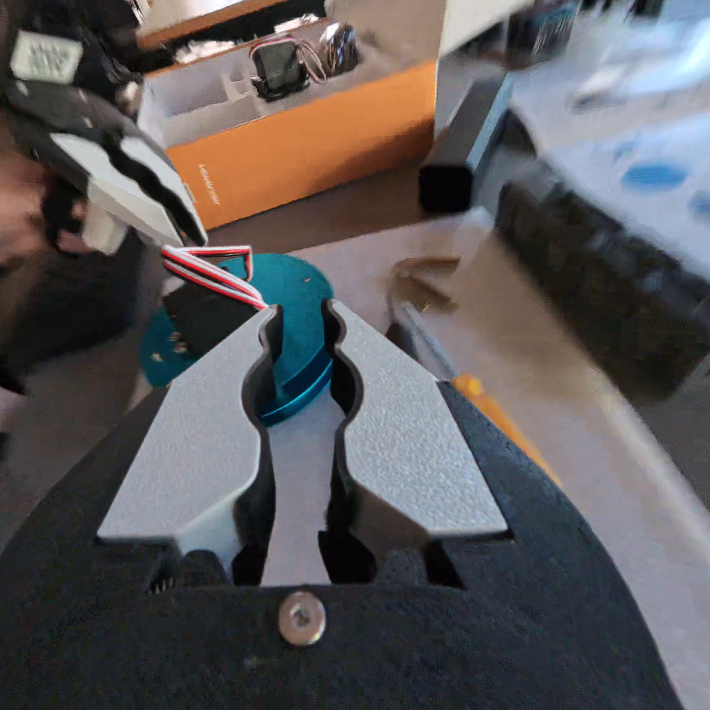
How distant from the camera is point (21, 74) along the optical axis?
0.228 m

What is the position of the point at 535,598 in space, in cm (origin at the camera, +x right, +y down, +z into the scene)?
(2.4, 3.4, 6.0)

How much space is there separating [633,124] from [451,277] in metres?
0.258

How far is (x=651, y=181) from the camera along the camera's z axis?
1.090ft

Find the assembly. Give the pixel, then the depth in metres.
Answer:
(286, 293), 0.239 metres

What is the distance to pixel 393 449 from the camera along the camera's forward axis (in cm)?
8.1

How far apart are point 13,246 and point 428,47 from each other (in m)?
0.399

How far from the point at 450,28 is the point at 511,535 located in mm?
423

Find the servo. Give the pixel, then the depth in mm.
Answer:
(204, 314), 202 mm

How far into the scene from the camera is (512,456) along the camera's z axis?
8.2 centimetres

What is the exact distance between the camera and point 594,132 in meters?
0.393

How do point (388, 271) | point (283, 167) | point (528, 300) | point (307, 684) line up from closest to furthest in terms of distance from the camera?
point (307, 684) → point (528, 300) → point (388, 271) → point (283, 167)

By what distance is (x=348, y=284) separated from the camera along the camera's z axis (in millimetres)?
305

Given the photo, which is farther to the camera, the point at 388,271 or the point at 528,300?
the point at 388,271

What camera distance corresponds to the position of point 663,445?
0.208 metres

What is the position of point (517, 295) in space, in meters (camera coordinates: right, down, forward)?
(0.103, -0.040, 0.276)

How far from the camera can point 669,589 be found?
16.9 centimetres

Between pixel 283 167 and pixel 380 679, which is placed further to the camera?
pixel 283 167

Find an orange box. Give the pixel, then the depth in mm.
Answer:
(296, 144), 360 mm

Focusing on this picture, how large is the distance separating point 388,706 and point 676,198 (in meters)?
0.383
